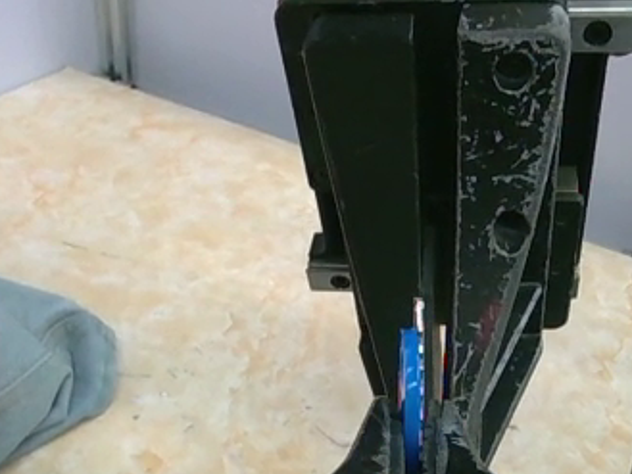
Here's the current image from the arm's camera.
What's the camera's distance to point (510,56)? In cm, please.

14 cm

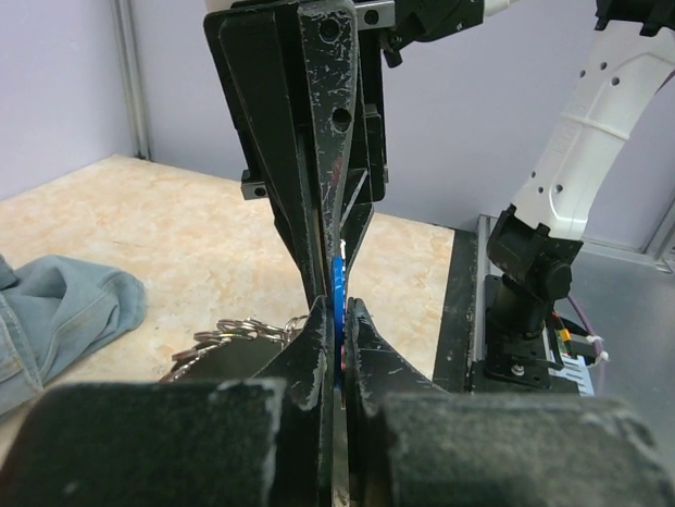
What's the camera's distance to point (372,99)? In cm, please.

20 cm

